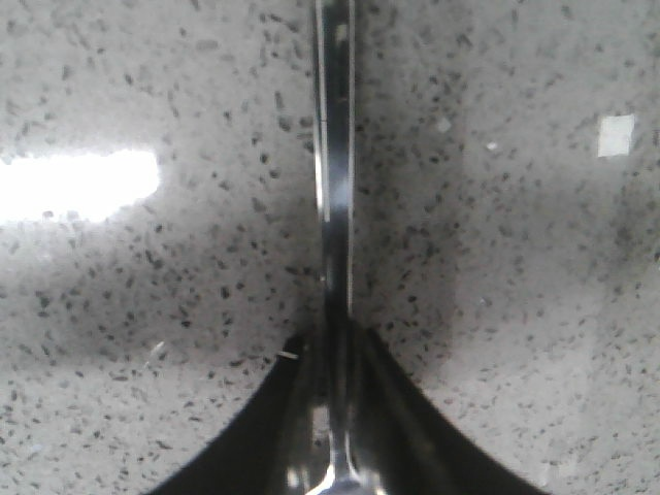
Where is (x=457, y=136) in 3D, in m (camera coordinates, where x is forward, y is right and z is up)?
(0.113, 0.029, 0.022)

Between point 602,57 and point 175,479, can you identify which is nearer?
point 175,479

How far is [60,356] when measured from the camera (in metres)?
0.113

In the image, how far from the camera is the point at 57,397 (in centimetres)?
11.6

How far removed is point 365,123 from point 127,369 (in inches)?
3.05

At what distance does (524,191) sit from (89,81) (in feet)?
0.316

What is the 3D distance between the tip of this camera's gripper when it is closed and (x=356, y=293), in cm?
1.9

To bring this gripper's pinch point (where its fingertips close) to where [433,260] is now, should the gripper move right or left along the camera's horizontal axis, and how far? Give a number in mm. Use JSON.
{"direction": "right", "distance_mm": 23}

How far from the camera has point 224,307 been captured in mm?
117

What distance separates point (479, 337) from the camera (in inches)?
5.28

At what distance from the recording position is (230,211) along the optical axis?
0.358 ft

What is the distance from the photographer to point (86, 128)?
98 mm

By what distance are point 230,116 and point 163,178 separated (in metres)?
0.019

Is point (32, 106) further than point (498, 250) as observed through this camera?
No

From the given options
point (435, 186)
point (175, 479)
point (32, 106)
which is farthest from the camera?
point (435, 186)

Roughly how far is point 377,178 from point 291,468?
0.214 ft

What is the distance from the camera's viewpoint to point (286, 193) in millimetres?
110

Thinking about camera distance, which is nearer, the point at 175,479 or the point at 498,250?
the point at 175,479

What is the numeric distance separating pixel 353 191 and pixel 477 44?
0.040 m

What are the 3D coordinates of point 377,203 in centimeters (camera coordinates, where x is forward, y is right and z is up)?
(11.5, 1.2, 0.7)

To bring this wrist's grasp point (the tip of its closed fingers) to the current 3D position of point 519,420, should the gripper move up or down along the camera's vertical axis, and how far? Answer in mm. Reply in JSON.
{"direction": "down", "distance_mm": 21}

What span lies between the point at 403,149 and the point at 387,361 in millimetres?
46

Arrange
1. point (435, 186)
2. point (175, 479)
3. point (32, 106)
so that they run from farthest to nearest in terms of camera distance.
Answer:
point (435, 186)
point (32, 106)
point (175, 479)

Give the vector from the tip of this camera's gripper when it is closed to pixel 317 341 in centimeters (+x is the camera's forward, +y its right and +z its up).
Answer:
(0.7, -0.5, 0.6)

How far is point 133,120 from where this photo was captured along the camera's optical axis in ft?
0.324

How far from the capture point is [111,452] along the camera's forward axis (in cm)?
12.4

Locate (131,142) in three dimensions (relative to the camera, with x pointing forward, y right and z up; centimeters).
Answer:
(10.0, -3.8, 1.8)
